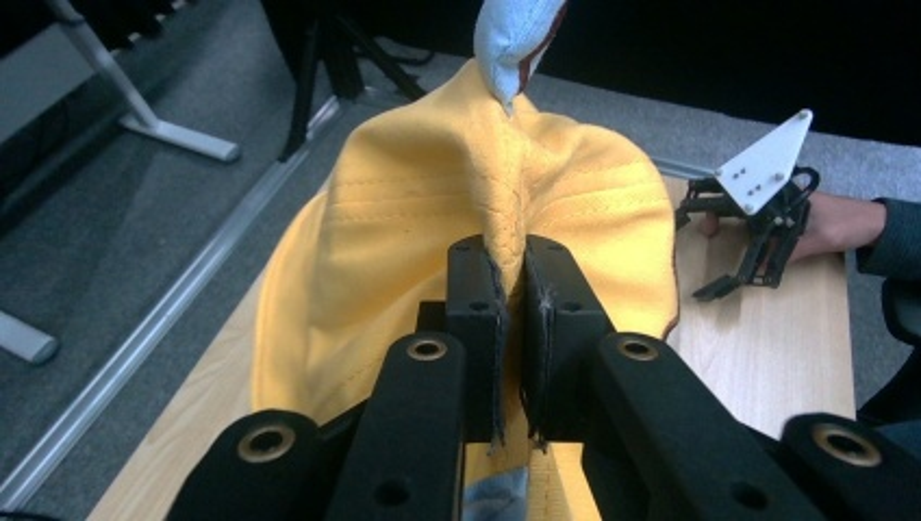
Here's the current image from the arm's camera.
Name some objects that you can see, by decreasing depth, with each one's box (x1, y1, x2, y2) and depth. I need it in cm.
1. grey metal table leg: [46, 0, 241, 163]; 159.7 cm
2. black tripod stand: [280, 0, 426, 161]; 152.0 cm
3. grey metal table leg: [0, 310, 59, 365]; 118.2 cm

